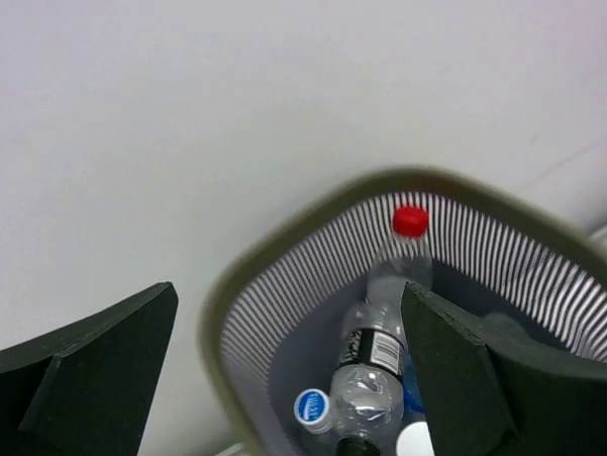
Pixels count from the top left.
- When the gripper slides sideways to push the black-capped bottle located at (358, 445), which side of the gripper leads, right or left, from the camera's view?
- right
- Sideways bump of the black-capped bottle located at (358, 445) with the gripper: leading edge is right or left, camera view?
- right
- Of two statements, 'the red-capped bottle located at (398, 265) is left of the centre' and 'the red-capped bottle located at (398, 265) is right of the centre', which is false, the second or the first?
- the first
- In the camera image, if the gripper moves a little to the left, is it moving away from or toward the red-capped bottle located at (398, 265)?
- away from
